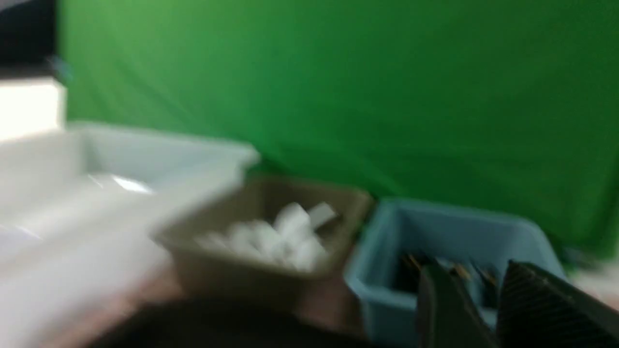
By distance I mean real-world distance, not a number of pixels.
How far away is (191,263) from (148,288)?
0.112 meters

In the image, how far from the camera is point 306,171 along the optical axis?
754 millimetres

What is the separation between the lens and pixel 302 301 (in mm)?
492

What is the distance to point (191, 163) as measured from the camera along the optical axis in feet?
2.575

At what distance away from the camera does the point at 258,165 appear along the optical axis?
78.6cm

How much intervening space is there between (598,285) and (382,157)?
372 mm

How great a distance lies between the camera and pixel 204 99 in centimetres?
79.4

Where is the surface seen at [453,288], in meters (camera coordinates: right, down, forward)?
(0.030, 0.024, 0.097)

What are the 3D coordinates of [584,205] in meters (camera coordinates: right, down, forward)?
(0.368, 0.032, 0.610)

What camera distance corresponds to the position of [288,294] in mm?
483

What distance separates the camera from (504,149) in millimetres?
624

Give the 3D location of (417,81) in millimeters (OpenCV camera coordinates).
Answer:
(145, -146, 642)

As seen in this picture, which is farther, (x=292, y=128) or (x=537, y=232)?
(x=292, y=128)

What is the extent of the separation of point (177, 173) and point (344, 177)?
309 millimetres

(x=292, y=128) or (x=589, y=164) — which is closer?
(x=589, y=164)

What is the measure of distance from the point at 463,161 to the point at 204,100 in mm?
459

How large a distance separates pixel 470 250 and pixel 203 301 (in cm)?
39.9

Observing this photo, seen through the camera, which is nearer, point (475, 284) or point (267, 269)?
point (267, 269)

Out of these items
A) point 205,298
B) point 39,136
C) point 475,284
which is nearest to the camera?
point 205,298

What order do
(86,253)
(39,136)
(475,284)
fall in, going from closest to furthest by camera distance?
(86,253) < (475,284) < (39,136)

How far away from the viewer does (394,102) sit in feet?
2.180

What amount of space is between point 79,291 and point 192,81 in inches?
17.79

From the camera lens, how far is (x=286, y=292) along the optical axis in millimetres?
482
